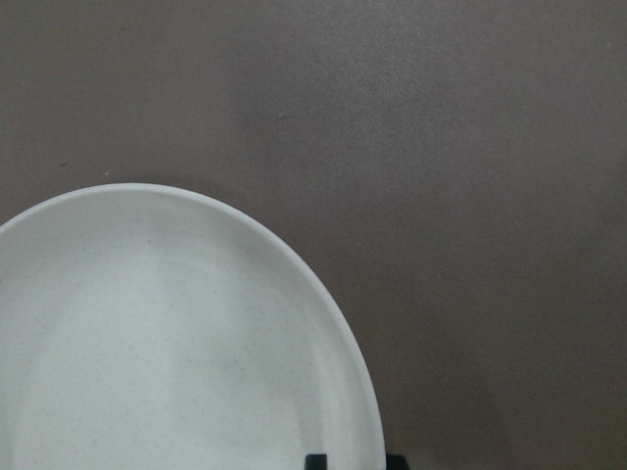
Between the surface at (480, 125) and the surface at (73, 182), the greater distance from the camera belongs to the surface at (73, 182).
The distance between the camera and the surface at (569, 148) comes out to 0.168 m.
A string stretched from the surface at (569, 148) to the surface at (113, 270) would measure 0.189 m.
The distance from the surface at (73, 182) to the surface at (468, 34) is 0.185 m.
